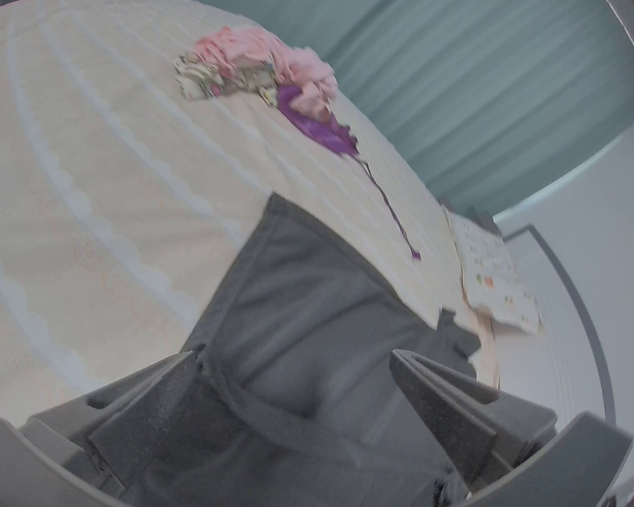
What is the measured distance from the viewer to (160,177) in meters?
0.15

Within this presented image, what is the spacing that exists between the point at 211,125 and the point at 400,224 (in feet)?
1.40

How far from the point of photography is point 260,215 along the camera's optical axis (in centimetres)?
20.5

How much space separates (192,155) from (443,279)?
0.64 meters

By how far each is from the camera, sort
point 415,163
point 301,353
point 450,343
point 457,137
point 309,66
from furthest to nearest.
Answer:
point 415,163 → point 457,137 → point 450,343 → point 309,66 → point 301,353

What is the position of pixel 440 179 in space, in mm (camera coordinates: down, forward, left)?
(-519, 1367, -892)

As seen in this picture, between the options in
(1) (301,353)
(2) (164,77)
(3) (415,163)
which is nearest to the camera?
(1) (301,353)

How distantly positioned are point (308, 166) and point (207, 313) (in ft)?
0.86

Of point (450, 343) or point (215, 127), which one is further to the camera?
point (450, 343)

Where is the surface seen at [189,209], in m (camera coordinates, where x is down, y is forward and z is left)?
(-0.037, 0.156, 0.106)

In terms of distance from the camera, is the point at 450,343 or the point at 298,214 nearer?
the point at 298,214

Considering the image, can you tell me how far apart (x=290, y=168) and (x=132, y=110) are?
0.688ft

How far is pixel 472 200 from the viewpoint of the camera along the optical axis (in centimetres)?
137.6

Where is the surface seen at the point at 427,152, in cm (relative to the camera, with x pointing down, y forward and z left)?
(-67.3, 128.2, -76.0)

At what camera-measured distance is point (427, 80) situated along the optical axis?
1.00m

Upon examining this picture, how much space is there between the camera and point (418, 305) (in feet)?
1.21

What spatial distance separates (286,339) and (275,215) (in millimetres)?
117

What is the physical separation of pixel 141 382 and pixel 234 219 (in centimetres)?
15.2

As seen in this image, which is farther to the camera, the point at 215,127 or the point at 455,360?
the point at 455,360

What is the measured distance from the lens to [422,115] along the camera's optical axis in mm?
1145

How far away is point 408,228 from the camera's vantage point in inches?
20.26

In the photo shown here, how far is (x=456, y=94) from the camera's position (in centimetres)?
98.3

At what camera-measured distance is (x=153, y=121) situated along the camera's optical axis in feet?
0.54
